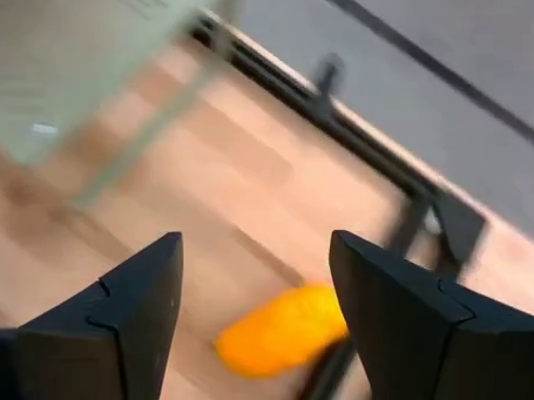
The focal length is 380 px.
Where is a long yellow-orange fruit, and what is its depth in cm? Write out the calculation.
Pixel: (290, 329)
Edges: (266, 305), (301, 364)
Size in the image = √((301 - 266)² + (364 - 305)²) = 69 px
Physical size ≈ 5.4 cm
Distance = focal length · physical size / size in the image = 380 · 5.4 / 69 = 29.7 cm
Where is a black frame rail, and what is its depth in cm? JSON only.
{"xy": [433, 201], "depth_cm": 38.7}
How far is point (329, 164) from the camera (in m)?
0.40
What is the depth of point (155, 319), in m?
0.08
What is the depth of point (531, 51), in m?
1.67
